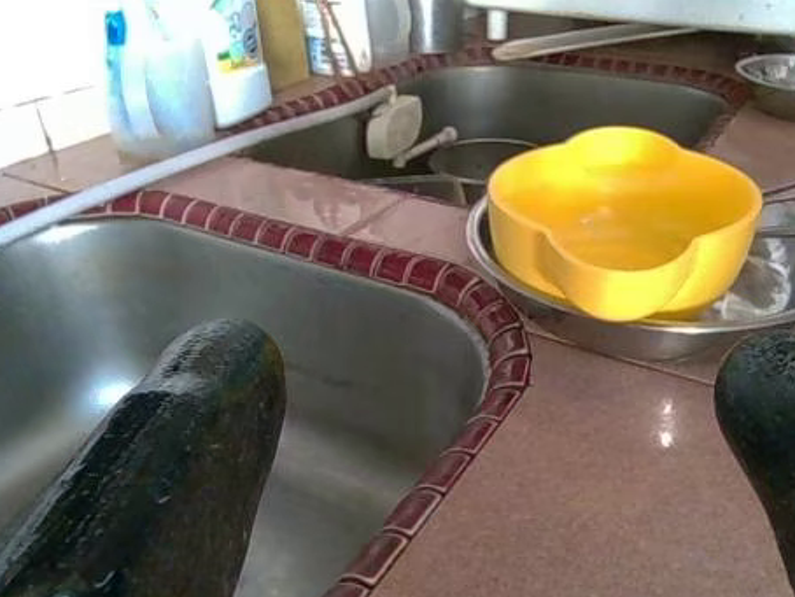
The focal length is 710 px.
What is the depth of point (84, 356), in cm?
45.0
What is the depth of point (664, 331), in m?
0.261
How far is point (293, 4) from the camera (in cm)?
63.4
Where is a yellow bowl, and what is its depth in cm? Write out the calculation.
Position in the image: (626, 223)
Endpoints: (498, 169), (737, 273)
Size in pixels = sqrt((737 - 498)**2 + (273 - 169)**2) = 261 px
Physical size ~ 11.1 cm
Depth = focal length * physical size / size in pixels = 710 * 11.1 / 261 = 30.2 cm
